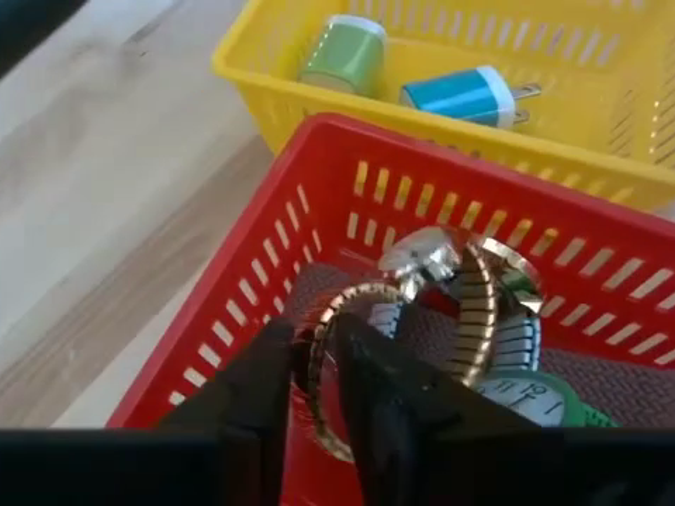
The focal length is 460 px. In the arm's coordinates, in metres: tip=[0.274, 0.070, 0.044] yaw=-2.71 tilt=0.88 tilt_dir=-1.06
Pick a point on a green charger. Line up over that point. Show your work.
Green charger: at (342, 58)
Spot straight below the gripper: (316, 336)
Error right in the image ≈ 0.016 m
Error up in the image ≈ 0.123 m
Image right, in the arm's axes = (cos(yaw), sin(yaw)) = (cos(-2.71), sin(-2.71)) = (-0.908, -0.418)
Image up, in the arm's axes = (-sin(yaw), cos(yaw)) = (0.418, -0.908)
Move = error right × image right + error up × image up = 0.016 × (-0.908, -0.418) + 0.123 × (0.418, -0.908) = (0.037, -0.118) m
Target = tip + move = (0.274, 0.070) + (0.037, -0.118) = (0.311, -0.048) m
Length of the move = √(0.037² + (-0.118)²) = 0.124 m
Already lined up (within 0.02 m)? 0.124 ≥ 0.02, so no
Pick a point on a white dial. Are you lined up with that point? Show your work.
White dial: at (532, 401)
Spot straight below the gripper: (316, 336)
Error right in the image ≈ 0.047 m
Error up in the image ≈ -0.016 m
Image right, in the arm's axes = (cos(yaw), sin(yaw)) = (cos(-2.71), sin(-2.71)) = (-0.908, -0.418)
Image up, in the arm's axes = (-sin(yaw), cos(yaw)) = (0.418, -0.908)
Move = error right × image right + error up × image up = 0.047 × (-0.908, -0.418) + (-0.016) × (0.418, -0.908) = (-0.049, -0.005) m
Target = tip + move = (0.274, 0.070) + (-0.049, -0.005) = (0.225, 0.065) m
Length of the move = √((-0.049)² + (-0.005)²) = 0.049 m
Lined up (within 0.02 m)? 0.049 ≥ 0.02, so no
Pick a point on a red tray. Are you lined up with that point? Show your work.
Red tray: at (245, 301)
Spot straight below the gripper: (316, 336)
Error right in the image ≈ -0.021 m
Error up in the image ≈ 0.017 m
Image right, in the arm's axes = (cos(yaw), sin(yaw)) = (cos(-2.71), sin(-2.71)) = (-0.908, -0.418)
Image up, in the arm's axes = (-sin(yaw), cos(yaw)) = (0.418, -0.908)
Move = error right × image right + error up × image up = -0.021 × (-0.908, -0.418) + 0.017 × (0.418, -0.908) = (0.026, -0.007) m
Target = tip + move = (0.274, 0.070) + (0.026, -0.007) = (0.300, 0.063) m
Length of the move = √(0.026² + (-0.007)²) = 0.027 m
Lined up (within 0.02 m)? 0.027 ≥ 0.02, so no
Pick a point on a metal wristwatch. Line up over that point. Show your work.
Metal wristwatch: at (474, 312)
Spot straight below the gripper: (316, 336)
Error right in the image ≈ 0.040 m
Error up in the image ≈ 0.007 m
Image right, in the arm's axes = (cos(yaw), sin(yaw)) = (cos(-2.71), sin(-2.71)) = (-0.908, -0.418)
Image up, in the arm's axes = (-sin(yaw), cos(yaw)) = (0.418, -0.908)
Move = error right × image right + error up × image up = 0.040 × (-0.908, -0.418) + 0.007 × (0.418, -0.908) = (-0.033, -0.023) m
Target = tip + move = (0.274, 0.070) + (-0.033, -0.023) = (0.241, 0.047) m
Length of the move = √((-0.033)² + (-0.023)²) = 0.040 m
Already lined up (within 0.02 m)? 0.040 ≥ 0.02, so no
